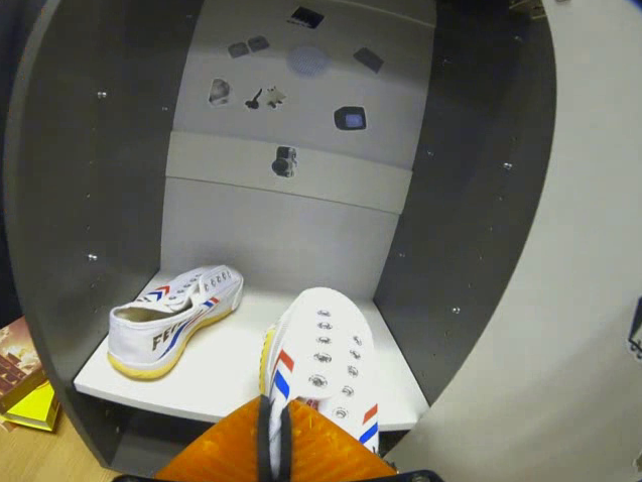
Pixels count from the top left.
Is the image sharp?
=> It is slightly soft and grainy, but the main objects are clear.
Of pixel (76, 210) and the back panel at (288, 219), which sits deeper in the scene?
=> the back panel at (288, 219)
Quick sanity check: the cabinet shelf at (227, 369) more than 40 cm out from the camera? Write 1 for yes and 0 for no.
=> 0
Answer this for the image: pixel (385, 156) closer to the camera than pixel (127, 64)? Write 1 for yes and 0 for no.
=> 0
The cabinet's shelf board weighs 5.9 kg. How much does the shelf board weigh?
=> The shelf board weighs 5.9 kg.
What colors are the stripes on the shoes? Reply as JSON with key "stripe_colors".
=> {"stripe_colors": ["red", "blue"]}
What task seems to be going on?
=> Placing or picking up shoes on a shelf.
